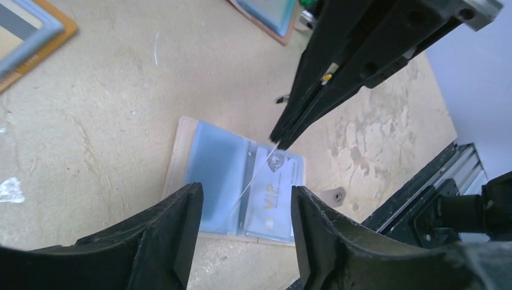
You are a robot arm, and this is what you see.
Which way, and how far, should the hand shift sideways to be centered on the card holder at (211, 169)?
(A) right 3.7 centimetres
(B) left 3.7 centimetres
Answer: B
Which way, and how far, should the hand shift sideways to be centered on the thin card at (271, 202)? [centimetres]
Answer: Right 2.0 centimetres.
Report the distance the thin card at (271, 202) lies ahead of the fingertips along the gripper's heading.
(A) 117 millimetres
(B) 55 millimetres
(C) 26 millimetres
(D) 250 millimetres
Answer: B
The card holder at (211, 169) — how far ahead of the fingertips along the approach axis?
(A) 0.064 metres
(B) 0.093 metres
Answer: A
